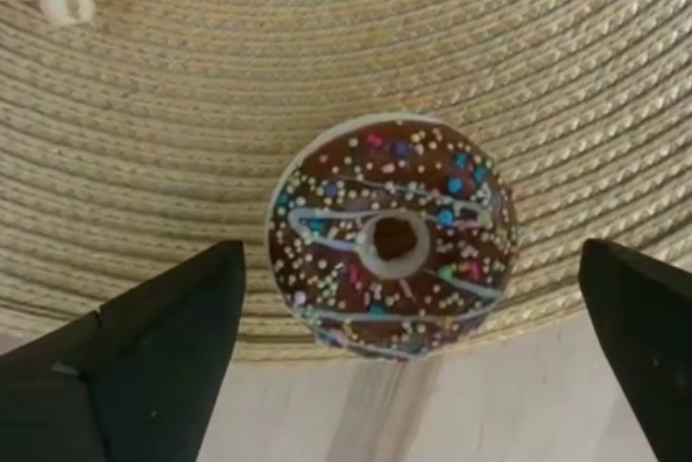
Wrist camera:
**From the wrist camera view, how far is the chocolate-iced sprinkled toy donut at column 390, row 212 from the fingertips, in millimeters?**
19 millimeters

